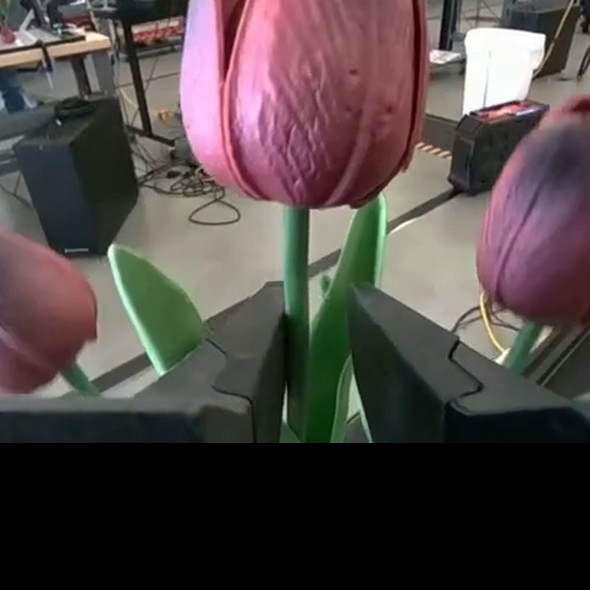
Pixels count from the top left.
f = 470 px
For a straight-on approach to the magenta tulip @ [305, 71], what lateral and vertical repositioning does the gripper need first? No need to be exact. 5 millimeters left, 52 millimeters up
